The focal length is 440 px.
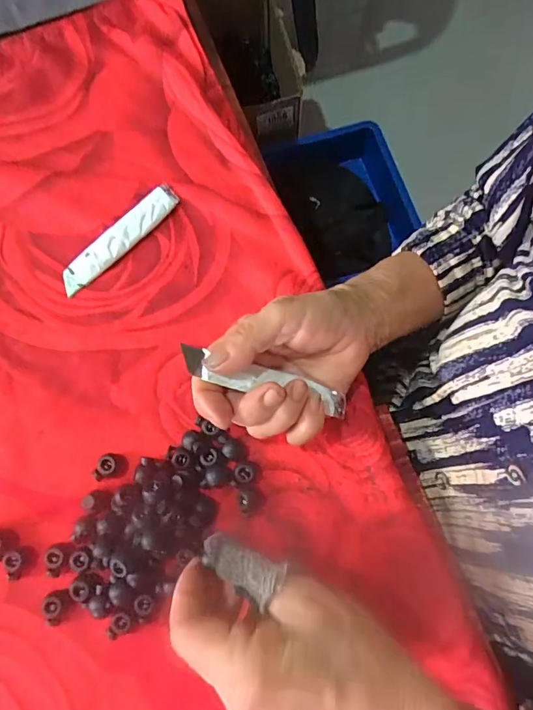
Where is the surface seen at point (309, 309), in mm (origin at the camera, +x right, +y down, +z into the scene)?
(26, -28, 263)

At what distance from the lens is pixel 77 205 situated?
1.112ft

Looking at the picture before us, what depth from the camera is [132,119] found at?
1.195 ft

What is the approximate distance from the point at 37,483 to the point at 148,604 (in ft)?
0.355

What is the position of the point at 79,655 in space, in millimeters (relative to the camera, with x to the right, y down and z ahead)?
(-118, 190, 278)

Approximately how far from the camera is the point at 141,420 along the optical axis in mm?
309

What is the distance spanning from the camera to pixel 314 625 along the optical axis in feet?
0.668

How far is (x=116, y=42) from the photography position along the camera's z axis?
15.04 inches

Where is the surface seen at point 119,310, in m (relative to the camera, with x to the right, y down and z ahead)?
(-0.109, -0.033, 0.326)

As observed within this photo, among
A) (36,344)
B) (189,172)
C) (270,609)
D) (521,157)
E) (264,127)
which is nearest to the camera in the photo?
(270,609)

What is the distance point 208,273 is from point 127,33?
234mm

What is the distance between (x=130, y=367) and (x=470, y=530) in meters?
0.255

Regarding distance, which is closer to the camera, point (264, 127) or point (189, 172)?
point (189, 172)

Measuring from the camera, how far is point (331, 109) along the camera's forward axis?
1.081 meters

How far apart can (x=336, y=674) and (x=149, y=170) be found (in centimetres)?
35.2

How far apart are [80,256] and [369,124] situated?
1.667 feet

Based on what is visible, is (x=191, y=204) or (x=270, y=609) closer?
(x=270, y=609)

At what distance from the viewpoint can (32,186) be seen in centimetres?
34.1

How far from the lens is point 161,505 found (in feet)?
0.896

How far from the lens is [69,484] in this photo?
0.973ft

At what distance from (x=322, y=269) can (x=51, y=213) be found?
1.205ft

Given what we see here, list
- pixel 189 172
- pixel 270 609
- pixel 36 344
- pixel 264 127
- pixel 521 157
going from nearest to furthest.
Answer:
pixel 270 609
pixel 521 157
pixel 36 344
pixel 189 172
pixel 264 127

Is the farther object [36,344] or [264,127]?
[264,127]
